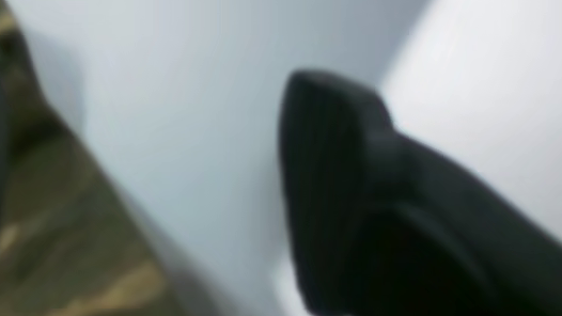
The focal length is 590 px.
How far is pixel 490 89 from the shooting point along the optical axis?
170 millimetres

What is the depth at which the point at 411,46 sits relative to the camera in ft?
0.569

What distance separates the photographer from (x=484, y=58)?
0.172 metres

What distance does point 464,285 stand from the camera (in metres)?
0.071

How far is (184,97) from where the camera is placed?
17.3 cm

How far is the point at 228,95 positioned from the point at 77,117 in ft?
0.155

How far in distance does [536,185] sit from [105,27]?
12.7 centimetres

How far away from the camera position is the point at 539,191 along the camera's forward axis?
16.4 centimetres

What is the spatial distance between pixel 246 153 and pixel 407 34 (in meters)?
0.055

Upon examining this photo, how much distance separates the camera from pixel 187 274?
16.2 centimetres

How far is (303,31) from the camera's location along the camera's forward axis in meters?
0.176

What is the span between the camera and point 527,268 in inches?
2.73

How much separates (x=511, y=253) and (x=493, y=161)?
10.0 centimetres

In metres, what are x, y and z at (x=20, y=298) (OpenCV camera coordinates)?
(-0.070, 0.039, 0.149)

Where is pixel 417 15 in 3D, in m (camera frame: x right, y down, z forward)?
(0.036, -0.040, 0.175)

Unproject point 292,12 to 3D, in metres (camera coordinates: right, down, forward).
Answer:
(0.002, -0.043, 0.177)

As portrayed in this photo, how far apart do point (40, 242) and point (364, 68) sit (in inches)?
4.10

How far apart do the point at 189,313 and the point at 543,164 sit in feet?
0.320
